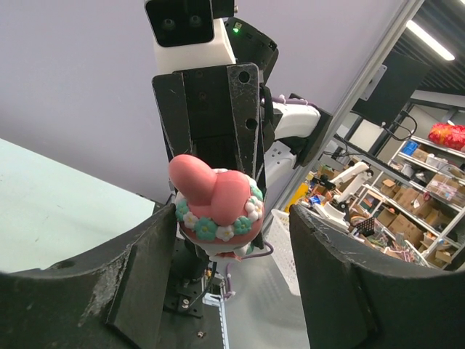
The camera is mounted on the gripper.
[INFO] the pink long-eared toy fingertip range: 26 mm
